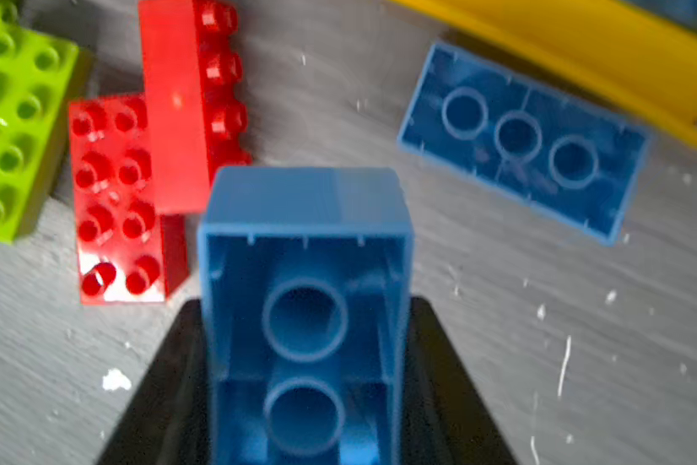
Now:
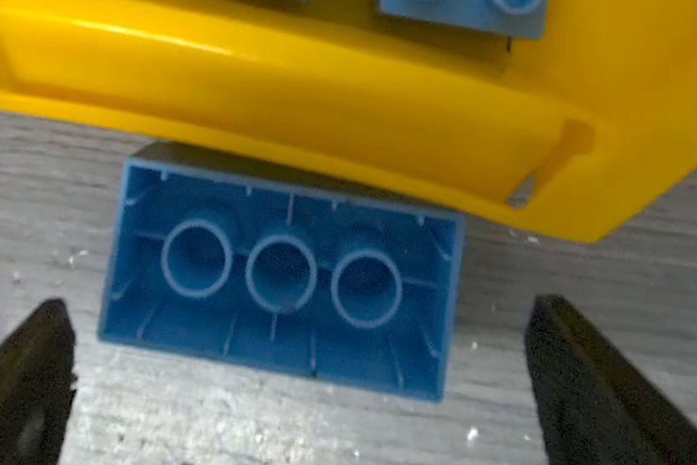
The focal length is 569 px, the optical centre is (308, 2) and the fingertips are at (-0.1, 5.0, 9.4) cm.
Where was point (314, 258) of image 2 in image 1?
[541, 134]
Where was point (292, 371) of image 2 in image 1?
[515, 198]
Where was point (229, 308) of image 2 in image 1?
[476, 153]
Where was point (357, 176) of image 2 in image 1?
[590, 83]
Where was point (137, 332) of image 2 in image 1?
[420, 148]
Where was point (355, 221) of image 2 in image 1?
[574, 119]
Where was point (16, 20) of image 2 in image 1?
out of view
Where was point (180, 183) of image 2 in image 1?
[463, 65]
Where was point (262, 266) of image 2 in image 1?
[504, 130]
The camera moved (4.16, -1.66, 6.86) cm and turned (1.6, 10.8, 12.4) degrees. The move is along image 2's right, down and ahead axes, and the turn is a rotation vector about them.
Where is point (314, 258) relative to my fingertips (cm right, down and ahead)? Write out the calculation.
Same point in image 1: (541, 134)
Lens distortion: small
Corrected for the turn = (541, 134) rotated by (-1.6, -10.8, -12.4) degrees = (448, 103)
Disparity in y = 103 - 258 = -155 px
Pixels from centre = 103 - 2 = 101 px
Depth = (focal length × move down - pixels from centre × move ahead) / disparity = (569 × (-1.66) - 101 × 6.86) / (-155) = (-944.54 - 692.86) / (-155) = -1637.4 / (-155) = 10.6 cm
Right of the camera ≈ 0.1 cm
Down from the camera ≈ 4.5 cm
Offset = (right, down, depth) - fingertips = (0.1, 4.5, 10.6) - (-0.1, 5.0, 9.4) = (0.2, -0.5, 1.2) cm
Between the fingers? maybe
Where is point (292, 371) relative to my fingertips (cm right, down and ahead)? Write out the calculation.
Same point in image 1: (515, 198)
Lens distortion: small
Corrected for the turn = (515, 198) rotated by (-1.6, -10.8, -12.4) degrees = (439, 169)
Disparity in y = 169 - 371 = -202 px
Pixels from centre = 169 - 2 = 167 px
Depth = (focal length × move down - pixels from centre × move ahead) / disparity = (569 × (-1.66) - 167 × 6.86) / (-202) = (-944.54 - 1145.62) / (-202) = -2090.16 / (-202) = 10.3 cm
Right of the camera ≈ -0.3 cm
Down from the camera ≈ 6.2 cm
Offset = (right, down, depth) - fingertips = (-0.3, 6.2, 10.3) - (-0.1, 5.0, 9.4) = (-0.2, 1.2, 0.9) cm
Between the fingers? maybe
